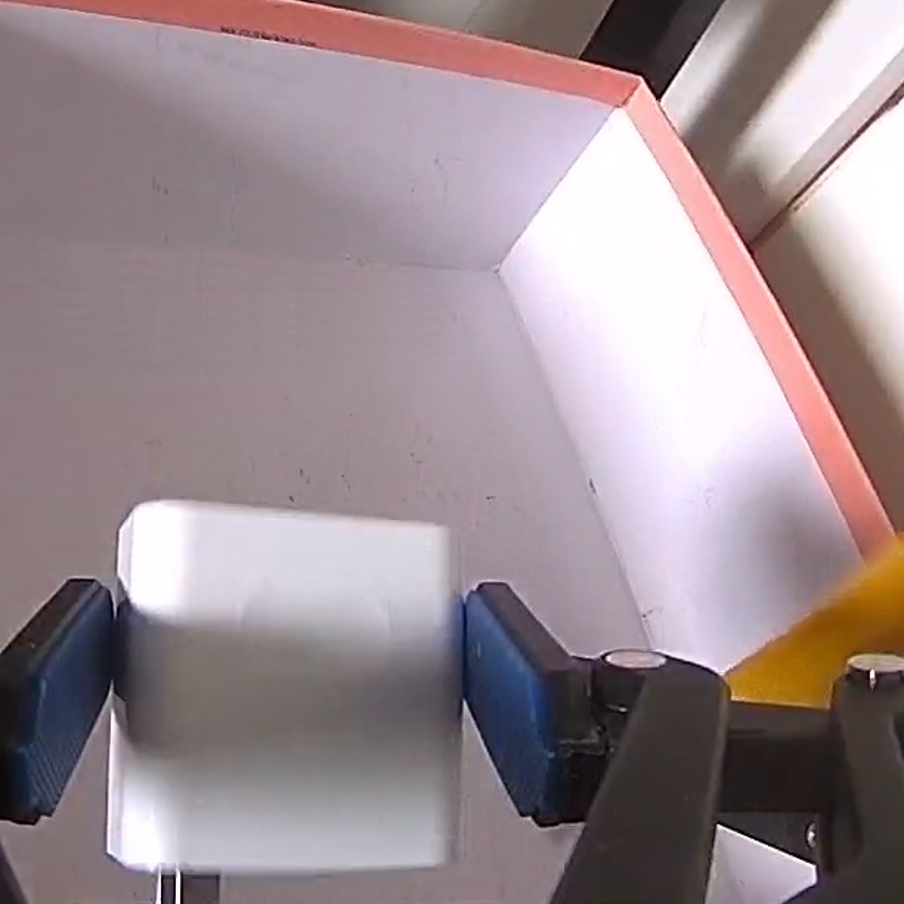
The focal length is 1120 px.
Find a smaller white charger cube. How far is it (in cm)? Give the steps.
Position in the image: (288, 717)
Endpoints: (119, 684), (460, 698)
Span in pixels = sqrt((460 - 119)^2 + (698 - 684)^2) = 341 px
Real span: about 4.3 cm
Depth = focal length * real span / span in pixels = 1120 * 4.3 / 341 = 14.1 cm
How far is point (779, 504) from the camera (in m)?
0.34
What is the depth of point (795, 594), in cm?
33.3
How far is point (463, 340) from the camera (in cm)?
45.6
